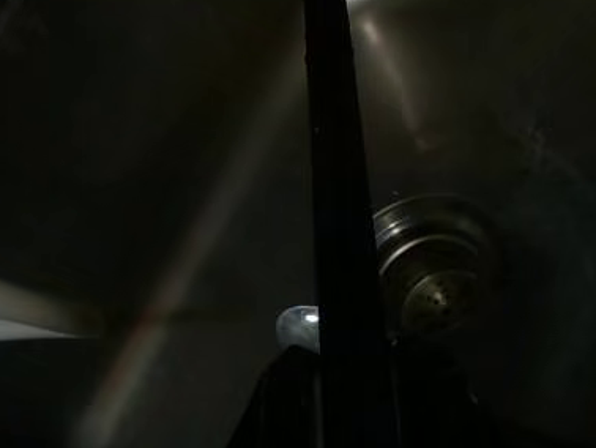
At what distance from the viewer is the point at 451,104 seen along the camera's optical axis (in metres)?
0.428

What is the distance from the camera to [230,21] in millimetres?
449

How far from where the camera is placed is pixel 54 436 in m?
0.361

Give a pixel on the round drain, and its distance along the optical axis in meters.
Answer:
(432, 259), 0.374 meters

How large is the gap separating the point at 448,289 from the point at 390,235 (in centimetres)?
4.8

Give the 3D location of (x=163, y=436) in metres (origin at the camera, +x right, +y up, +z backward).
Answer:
(-0.080, -0.126, -0.373)

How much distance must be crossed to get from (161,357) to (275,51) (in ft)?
0.763

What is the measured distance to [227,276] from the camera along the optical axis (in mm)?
419

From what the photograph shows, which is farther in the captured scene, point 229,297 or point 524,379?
point 229,297

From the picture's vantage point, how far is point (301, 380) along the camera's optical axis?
0.091m

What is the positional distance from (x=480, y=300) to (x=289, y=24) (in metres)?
0.251

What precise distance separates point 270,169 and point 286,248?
66 mm

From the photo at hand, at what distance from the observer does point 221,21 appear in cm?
44.3

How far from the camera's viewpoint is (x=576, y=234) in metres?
0.351

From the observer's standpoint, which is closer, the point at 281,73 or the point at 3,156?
the point at 3,156

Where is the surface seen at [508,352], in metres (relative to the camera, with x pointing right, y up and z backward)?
(0.109, -0.066, -0.325)

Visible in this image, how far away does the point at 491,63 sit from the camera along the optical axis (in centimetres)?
42.6
